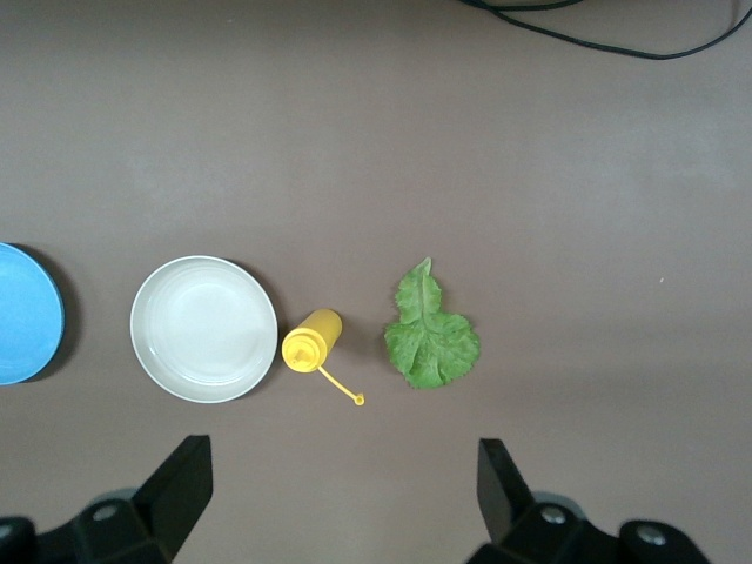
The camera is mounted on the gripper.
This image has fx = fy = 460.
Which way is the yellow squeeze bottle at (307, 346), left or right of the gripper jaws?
Left
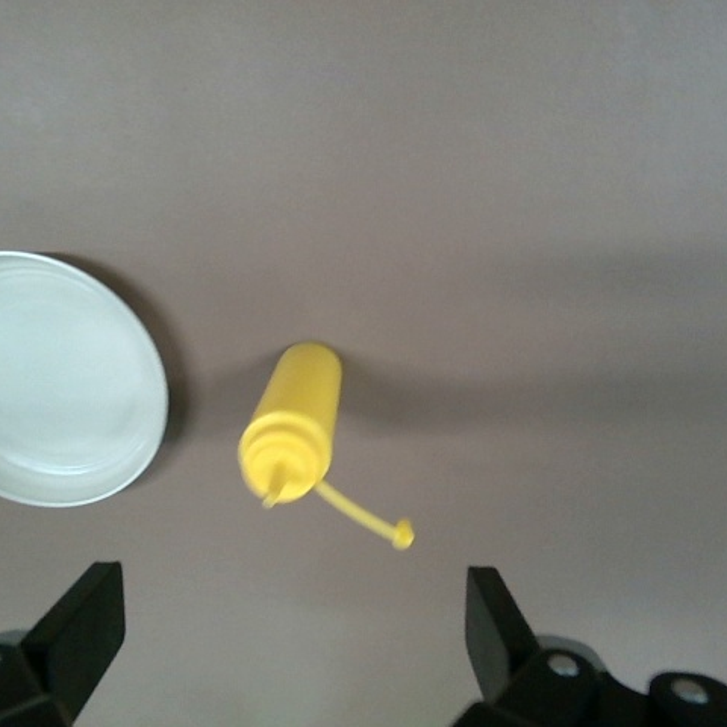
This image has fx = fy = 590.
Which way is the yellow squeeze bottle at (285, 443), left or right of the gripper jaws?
Left
